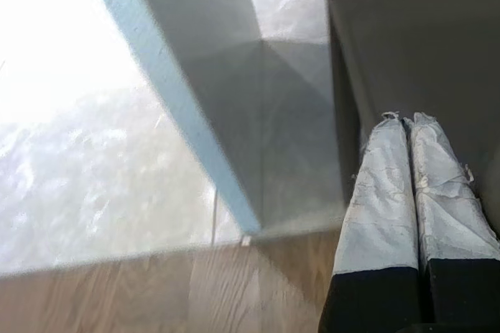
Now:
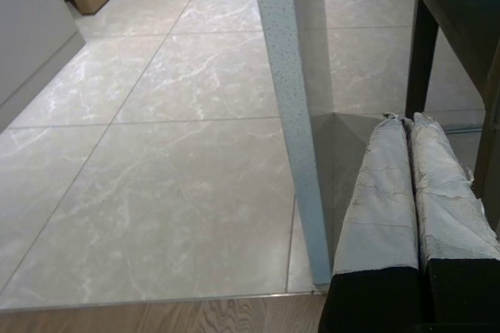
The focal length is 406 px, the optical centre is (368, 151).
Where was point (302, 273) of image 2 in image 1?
[228, 222]
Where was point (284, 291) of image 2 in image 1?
[211, 242]
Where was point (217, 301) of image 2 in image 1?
[138, 260]
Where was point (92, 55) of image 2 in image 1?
out of view
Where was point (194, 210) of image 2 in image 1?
[107, 162]
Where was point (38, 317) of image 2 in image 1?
out of view
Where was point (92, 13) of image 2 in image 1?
out of view
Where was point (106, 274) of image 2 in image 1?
[10, 241]
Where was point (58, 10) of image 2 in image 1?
out of view
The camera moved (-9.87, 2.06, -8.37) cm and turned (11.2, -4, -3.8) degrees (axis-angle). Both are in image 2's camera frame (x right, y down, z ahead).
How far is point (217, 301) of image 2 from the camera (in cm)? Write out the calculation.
Same point in image 1: (138, 260)
Lens distortion: small
Corrected for the turn = (138, 260) rotated by (-11.2, 4, 3.8) degrees = (150, 329)
Disparity in x = 150 - 217 = -67 px
Pixels from centre = 150 - 368 = -218 px
Depth = (focal length * move right - pixels from centre * move ahead) / disparity = (406 * (-9.87) - (-218) * (-8.37)) / (-67) = (-4007.22 - 1824.66) / (-67) = -5831.88 / (-67) = 87.0 cm
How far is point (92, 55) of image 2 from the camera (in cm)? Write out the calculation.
Same point in image 1: out of view, so can't triangulate
Estimated depth: about 157.8 cm
